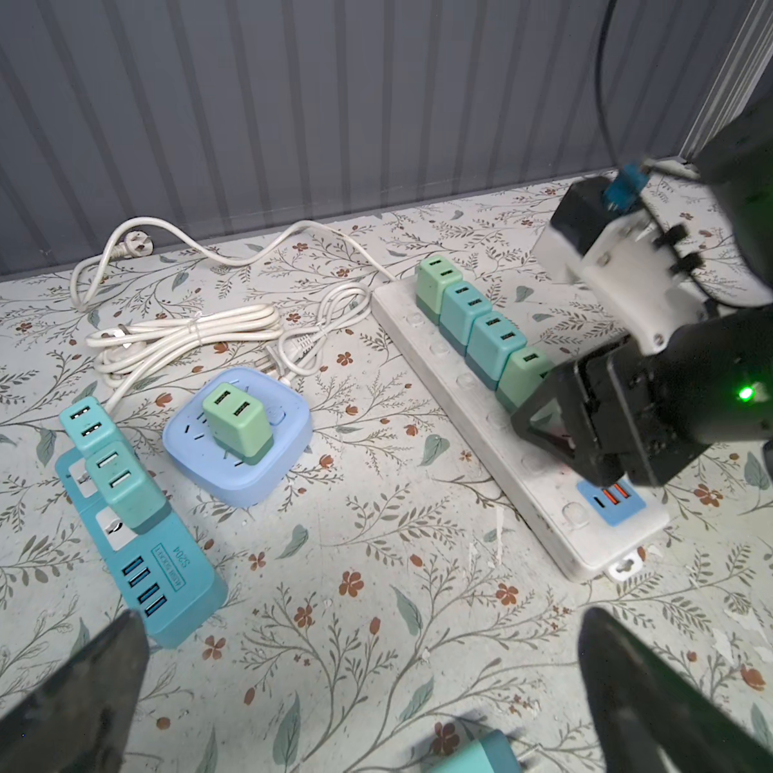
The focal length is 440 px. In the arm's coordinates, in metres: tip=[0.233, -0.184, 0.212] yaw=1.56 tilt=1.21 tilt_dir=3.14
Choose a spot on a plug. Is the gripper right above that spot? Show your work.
Plug: at (238, 422)
Spot straight below the gripper: (364, 744)
Offset right in the picture ≈ -0.081 m
Offset up in the picture ≈ 0.153 m
Picture right, in the arm's axes = (cos(yaw), sin(yaw)) = (cos(1.56), sin(1.56)) = (0.011, 1.000)
Picture up, in the arm's axes = (-sin(yaw), cos(yaw)) = (-1.000, 0.011)
Move = offset right * picture right + offset up * picture up = -0.081 * (0.011, 1.000) + 0.153 * (-1.000, 0.011) = (-0.154, -0.079) m
New position = tip + move = (0.233, -0.184) + (-0.154, -0.079) = (0.079, -0.263) m
Distance to move = sqrt((-0.154)^2 + (-0.079)^2) = 0.173 m
Lined up (within 0.02 m)? 0.173 >= 0.02, so no
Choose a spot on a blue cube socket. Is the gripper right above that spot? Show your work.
Blue cube socket: at (496, 339)
Spot straight below the gripper: (364, 744)
Offset right in the picture ≈ 0.105 m
Offset up in the picture ≈ 0.223 m
Picture right, in the arm's axes = (cos(yaw), sin(yaw)) = (cos(1.56), sin(1.56)) = (0.011, 1.000)
Picture up, in the arm's axes = (-sin(yaw), cos(yaw)) = (-1.000, 0.011)
Move = offset right * picture right + offset up * picture up = 0.105 * (0.011, 1.000) + 0.223 * (-1.000, 0.011) = (-0.222, 0.107) m
New position = tip + move = (0.233, -0.184) + (-0.222, 0.107) = (0.011, -0.077) m
Distance to move = sqrt((-0.222)^2 + 0.107^2) = 0.246 m
Lined up (within 0.02 m)? 0.246 >= 0.02, so no
